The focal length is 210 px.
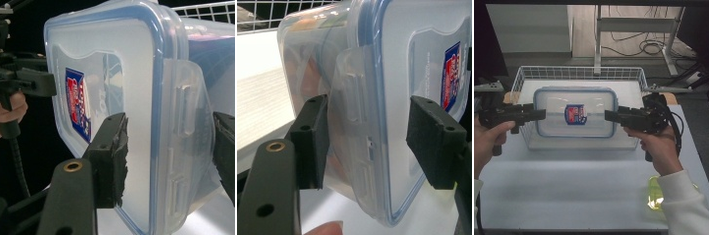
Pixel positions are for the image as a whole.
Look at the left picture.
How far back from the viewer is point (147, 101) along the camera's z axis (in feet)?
0.284

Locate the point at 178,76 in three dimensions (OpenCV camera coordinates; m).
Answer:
(0.023, -0.015, 0.078)

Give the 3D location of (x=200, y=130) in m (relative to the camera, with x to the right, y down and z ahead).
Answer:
(0.036, 0.006, 0.088)

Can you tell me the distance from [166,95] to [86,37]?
97 mm

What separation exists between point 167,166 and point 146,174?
1.1 cm

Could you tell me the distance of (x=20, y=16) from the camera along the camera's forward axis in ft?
3.657

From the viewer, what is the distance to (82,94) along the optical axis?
0.188 m

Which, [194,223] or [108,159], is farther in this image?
[194,223]

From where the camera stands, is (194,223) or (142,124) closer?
(142,124)

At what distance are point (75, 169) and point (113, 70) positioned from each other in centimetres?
6.8

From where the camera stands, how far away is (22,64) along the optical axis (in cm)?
28.3

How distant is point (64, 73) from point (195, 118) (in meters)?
0.165

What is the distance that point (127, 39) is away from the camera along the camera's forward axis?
0.094m

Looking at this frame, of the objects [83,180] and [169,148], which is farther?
[169,148]

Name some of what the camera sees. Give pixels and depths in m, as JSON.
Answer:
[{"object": "container", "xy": [140, 73], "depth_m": 0.089}]

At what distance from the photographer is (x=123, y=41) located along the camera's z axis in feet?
0.322

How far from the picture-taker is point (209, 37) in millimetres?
93

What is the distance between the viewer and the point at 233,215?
30.9 cm
